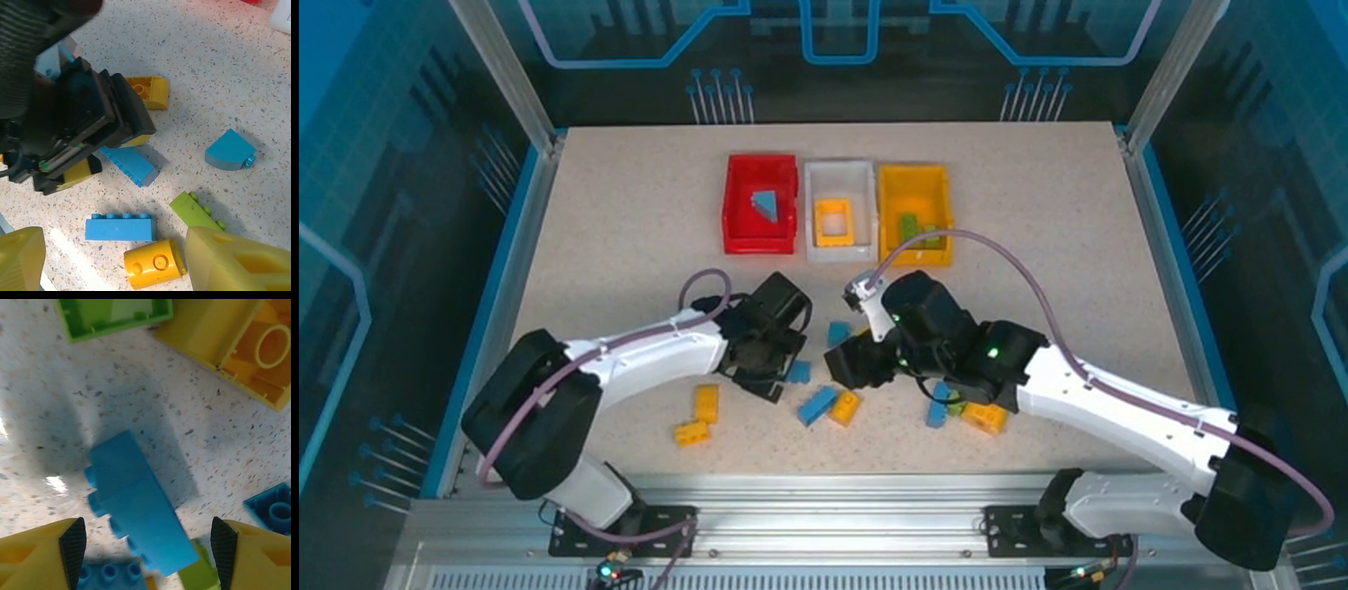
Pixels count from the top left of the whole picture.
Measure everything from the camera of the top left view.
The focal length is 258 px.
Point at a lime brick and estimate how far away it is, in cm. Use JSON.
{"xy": [195, 211], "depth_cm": 21.8}
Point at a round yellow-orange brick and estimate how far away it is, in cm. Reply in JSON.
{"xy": [154, 264], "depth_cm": 21.5}
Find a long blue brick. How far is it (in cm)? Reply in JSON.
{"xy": [119, 226], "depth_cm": 23.5}
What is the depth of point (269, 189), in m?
0.23
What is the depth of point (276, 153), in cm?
24.1
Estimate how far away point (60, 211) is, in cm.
29.2
